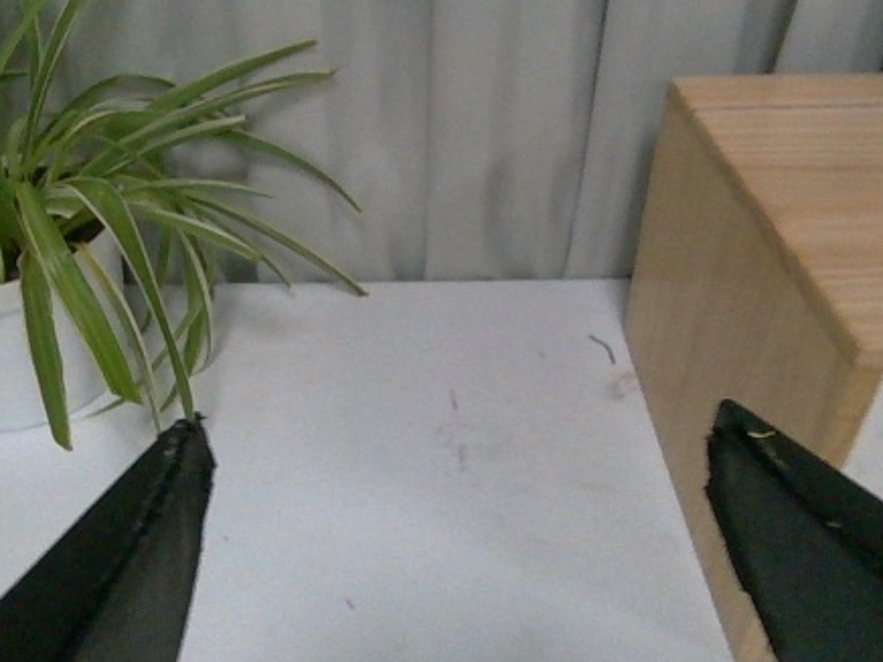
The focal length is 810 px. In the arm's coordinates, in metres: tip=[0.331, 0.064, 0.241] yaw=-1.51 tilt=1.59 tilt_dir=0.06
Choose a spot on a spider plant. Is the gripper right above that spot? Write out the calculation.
Spider plant: pixel (21, 205)
Where the gripper would land: below the picture
Gap right in the picture: about -0.199 m
Gap up in the picture: about 0.333 m
Picture right, in the arm's axes = (cos(yaw), sin(yaw)) = (cos(-1.51), sin(-1.51)) = (0.061, -0.998)
Picture up, in the arm's axes = (-sin(yaw), cos(yaw)) = (0.998, 0.061)
Move = gap right * picture right + gap up * picture up = -0.199 * (0.061, -0.998) + 0.333 * (0.998, 0.061) = (0.320, 0.219) m
Target = tip + move = (0.331, 0.064) + (0.320, 0.219) = (0.651, 0.283) m
Length of the move = sqrt(0.320^2 + 0.219^2) = 0.388 m
Lined up (within 0.02 m)? 0.388 >= 0.02, so no
